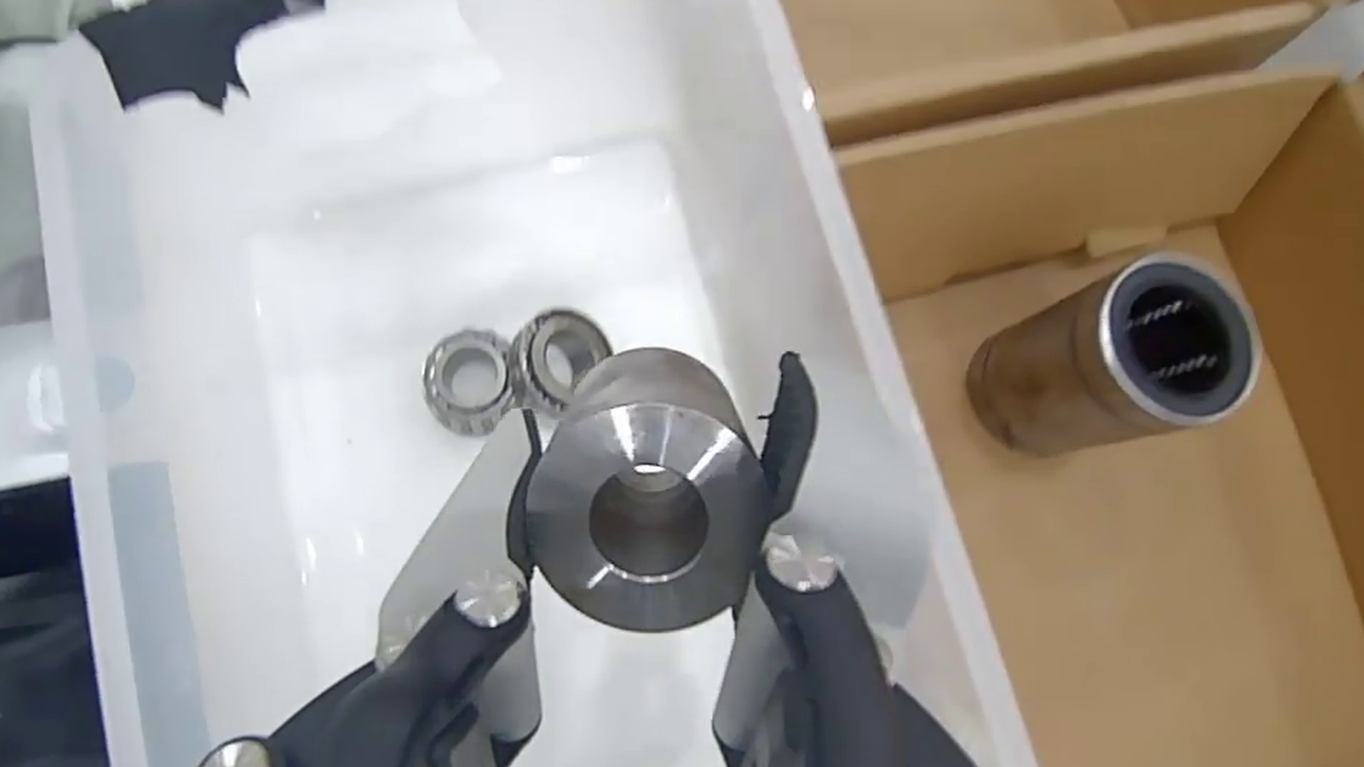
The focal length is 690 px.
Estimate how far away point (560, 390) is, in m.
0.232
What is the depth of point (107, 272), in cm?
17.2
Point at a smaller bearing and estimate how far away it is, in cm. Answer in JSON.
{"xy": [448, 356], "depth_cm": 24.3}
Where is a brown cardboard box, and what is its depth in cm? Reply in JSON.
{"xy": [1285, 635], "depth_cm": 23.9}
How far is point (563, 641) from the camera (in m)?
0.240
